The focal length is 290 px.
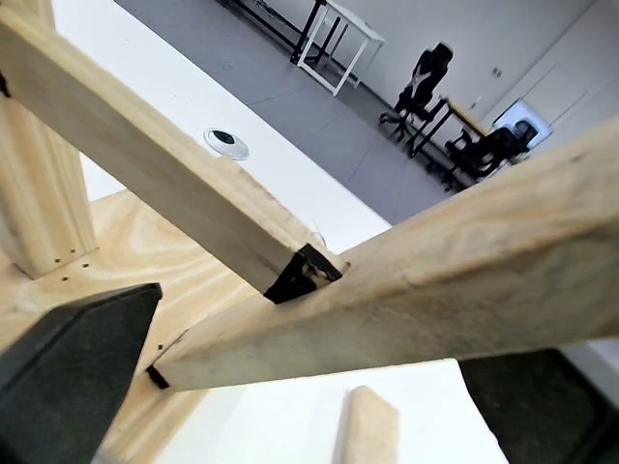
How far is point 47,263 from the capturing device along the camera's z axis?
0.170 m

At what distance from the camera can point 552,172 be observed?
61mm

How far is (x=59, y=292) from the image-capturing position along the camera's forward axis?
6.73 inches

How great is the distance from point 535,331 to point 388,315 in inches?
1.03

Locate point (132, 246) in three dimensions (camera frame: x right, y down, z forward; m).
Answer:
(-0.122, -0.006, 0.209)

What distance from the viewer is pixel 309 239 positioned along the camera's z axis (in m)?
0.072

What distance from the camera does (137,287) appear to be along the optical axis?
0.263ft

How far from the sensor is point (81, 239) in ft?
0.592

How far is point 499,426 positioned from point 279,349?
0.179 ft

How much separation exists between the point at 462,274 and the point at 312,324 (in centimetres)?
3.4

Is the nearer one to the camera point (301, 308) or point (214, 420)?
point (301, 308)

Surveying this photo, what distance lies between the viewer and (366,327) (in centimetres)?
6.7

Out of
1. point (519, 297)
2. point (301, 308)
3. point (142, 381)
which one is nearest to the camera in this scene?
point (519, 297)

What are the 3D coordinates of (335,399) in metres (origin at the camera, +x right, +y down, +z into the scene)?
(0.023, 0.110, 0.224)

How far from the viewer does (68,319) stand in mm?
60

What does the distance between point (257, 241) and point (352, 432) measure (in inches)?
7.49

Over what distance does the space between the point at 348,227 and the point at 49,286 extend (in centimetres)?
31.7

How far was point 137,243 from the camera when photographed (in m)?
0.213

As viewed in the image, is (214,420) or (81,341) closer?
(81,341)

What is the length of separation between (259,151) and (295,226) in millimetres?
359

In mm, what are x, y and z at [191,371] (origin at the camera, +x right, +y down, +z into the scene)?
(-52, 52, 133)

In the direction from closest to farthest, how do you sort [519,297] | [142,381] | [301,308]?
[519,297] → [301,308] → [142,381]
